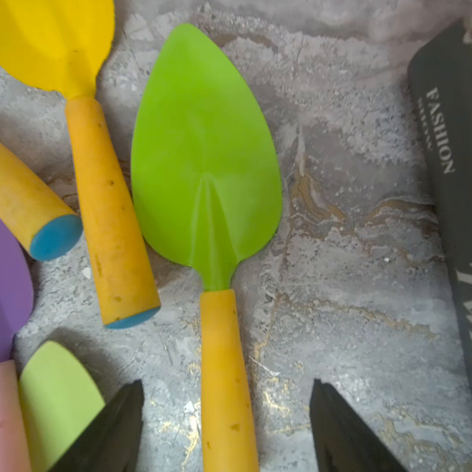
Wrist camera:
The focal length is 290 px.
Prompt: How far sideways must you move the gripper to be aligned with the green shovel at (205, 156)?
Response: I'd say 1.2 centimetres left.

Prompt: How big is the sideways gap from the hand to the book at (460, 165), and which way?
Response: Roughly 8.3 centimetres right for the book at (460, 165).

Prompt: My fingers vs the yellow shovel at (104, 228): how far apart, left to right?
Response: It's 5.7 centimetres left.

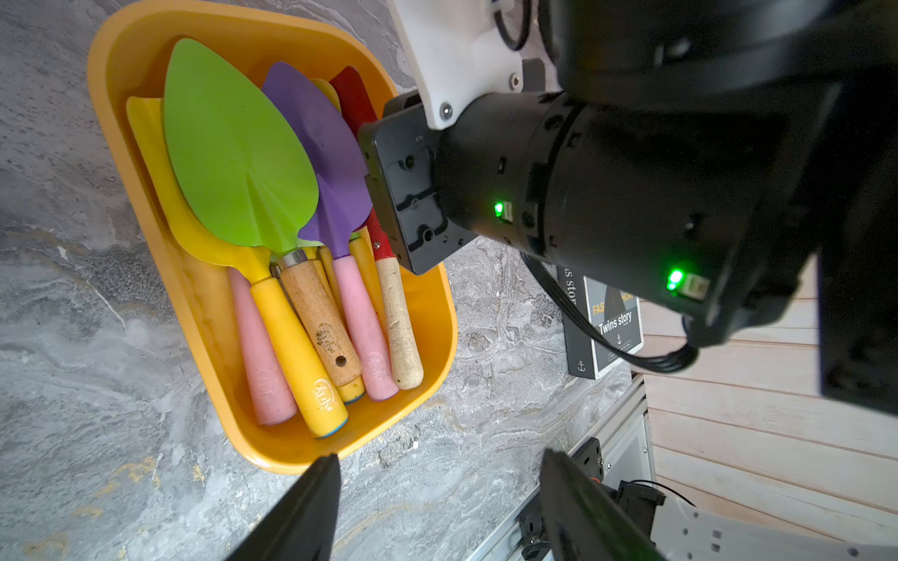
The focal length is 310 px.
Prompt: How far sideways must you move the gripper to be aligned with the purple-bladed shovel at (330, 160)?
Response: I'd say 6.9 centimetres left.

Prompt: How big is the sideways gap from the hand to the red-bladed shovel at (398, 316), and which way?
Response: Roughly 3.0 centimetres left for the red-bladed shovel at (398, 316).

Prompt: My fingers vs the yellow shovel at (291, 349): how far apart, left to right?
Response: It's 9.1 centimetres left.

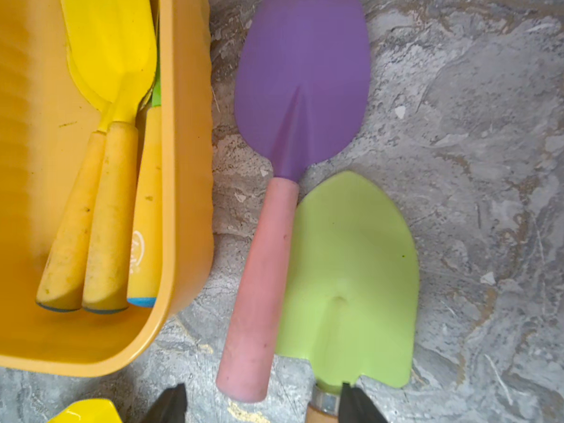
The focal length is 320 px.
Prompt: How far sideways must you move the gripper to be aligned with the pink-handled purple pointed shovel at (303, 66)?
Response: I'd say 1.9 centimetres right.

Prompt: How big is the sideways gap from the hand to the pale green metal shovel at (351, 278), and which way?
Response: Roughly 4.4 centimetres right for the pale green metal shovel at (351, 278).

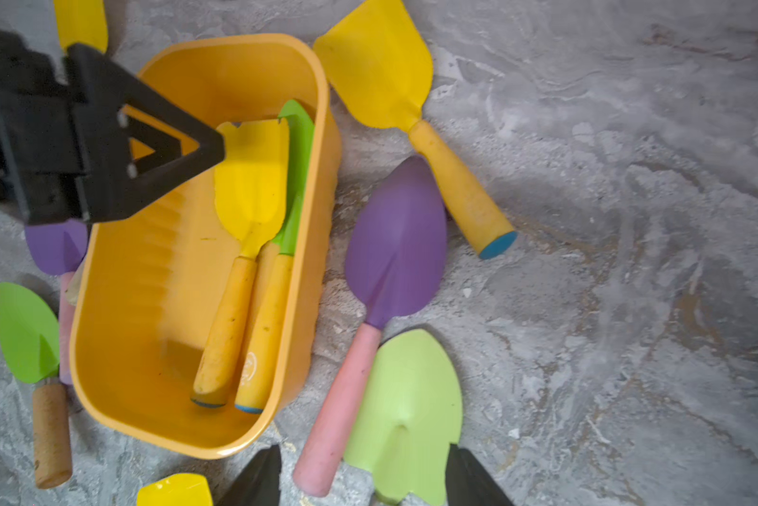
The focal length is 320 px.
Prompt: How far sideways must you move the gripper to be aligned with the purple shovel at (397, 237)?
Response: I'd say 2.0 centimetres right.

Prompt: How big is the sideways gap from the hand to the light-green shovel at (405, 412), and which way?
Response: Roughly 2.5 centimetres right for the light-green shovel at (405, 412).

